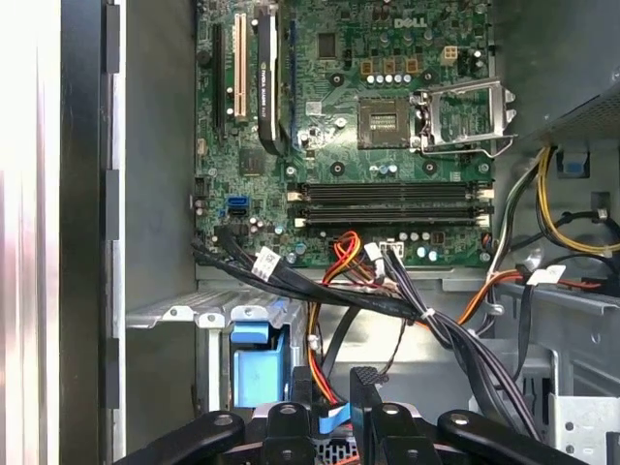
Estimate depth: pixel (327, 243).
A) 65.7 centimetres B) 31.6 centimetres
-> B
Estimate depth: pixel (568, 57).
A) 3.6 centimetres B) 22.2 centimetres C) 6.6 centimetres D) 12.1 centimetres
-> B
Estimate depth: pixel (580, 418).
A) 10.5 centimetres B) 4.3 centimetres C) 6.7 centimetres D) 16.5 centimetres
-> D
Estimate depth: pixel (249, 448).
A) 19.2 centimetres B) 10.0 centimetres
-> B
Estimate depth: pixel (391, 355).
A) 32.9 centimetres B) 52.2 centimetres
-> A
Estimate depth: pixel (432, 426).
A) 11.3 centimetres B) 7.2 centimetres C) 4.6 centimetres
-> A
